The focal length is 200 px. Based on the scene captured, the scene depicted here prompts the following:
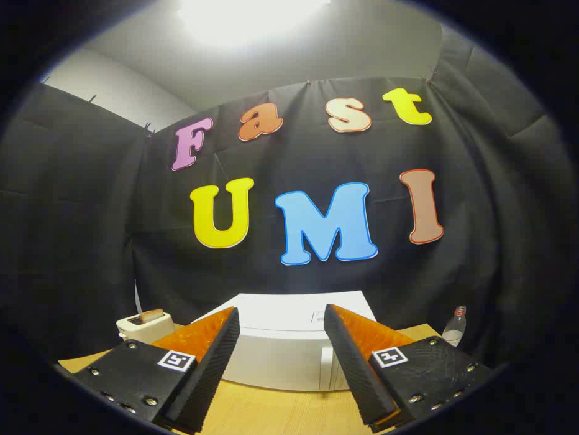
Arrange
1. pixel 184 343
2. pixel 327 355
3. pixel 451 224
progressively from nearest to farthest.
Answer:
pixel 184 343
pixel 327 355
pixel 451 224

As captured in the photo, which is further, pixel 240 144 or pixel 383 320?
pixel 240 144

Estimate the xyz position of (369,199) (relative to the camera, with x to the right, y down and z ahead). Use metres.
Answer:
(0.268, -0.071, 0.646)

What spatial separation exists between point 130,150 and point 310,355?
4.522 feet

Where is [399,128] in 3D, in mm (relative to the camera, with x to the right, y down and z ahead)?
(453, -422, 671)

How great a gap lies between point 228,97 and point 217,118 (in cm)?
162.1

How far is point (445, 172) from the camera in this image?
59.2cm

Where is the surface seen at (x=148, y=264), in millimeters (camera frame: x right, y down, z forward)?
(-697, 261, 809)

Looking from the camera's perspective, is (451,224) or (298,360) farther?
(451,224)

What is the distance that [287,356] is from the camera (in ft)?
0.95

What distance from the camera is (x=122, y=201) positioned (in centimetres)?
81.8

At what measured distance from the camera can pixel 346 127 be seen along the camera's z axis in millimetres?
730

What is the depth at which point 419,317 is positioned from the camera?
0.55 m

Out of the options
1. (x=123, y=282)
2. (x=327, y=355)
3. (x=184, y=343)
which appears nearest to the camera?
(x=184, y=343)

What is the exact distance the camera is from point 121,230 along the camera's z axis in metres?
0.79

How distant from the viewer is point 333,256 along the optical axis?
645 millimetres

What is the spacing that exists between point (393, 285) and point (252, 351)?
510 mm

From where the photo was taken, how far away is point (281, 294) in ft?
2.19

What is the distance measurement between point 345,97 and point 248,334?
1.06 metres

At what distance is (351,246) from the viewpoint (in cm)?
63.4

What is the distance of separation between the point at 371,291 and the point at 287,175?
0.56 metres

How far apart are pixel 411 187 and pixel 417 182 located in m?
0.04

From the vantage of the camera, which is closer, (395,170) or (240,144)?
(395,170)
